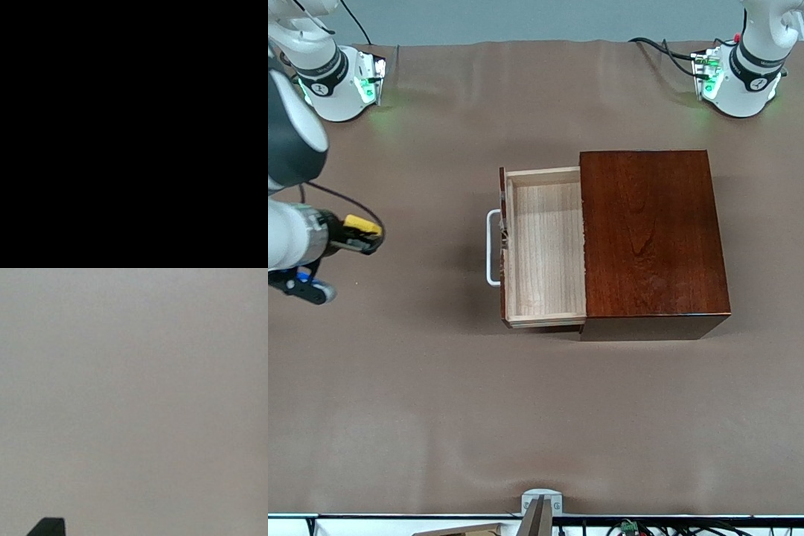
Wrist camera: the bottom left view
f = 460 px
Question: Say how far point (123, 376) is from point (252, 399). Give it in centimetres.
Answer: 20.2 centimetres

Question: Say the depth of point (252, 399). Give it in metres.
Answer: 0.663 metres

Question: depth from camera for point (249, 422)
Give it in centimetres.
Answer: 67.3 centimetres

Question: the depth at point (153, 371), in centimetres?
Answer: 70.1 centimetres

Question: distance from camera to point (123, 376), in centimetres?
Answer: 71.9 centimetres

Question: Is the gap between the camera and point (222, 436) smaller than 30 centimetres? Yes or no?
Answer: no

